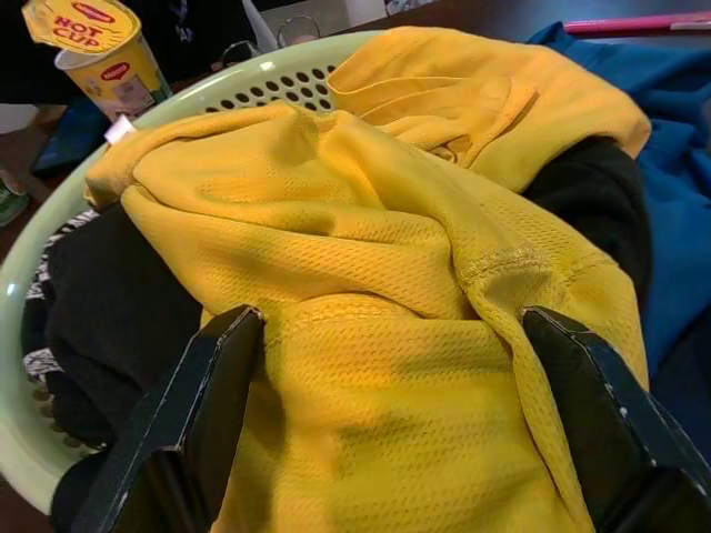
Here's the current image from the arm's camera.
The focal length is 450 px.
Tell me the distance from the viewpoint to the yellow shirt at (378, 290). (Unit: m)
about 0.109 m
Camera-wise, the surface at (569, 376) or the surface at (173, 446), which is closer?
the surface at (173, 446)
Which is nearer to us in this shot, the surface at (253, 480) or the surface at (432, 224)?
the surface at (253, 480)
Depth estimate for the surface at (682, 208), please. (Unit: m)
about 0.178 m
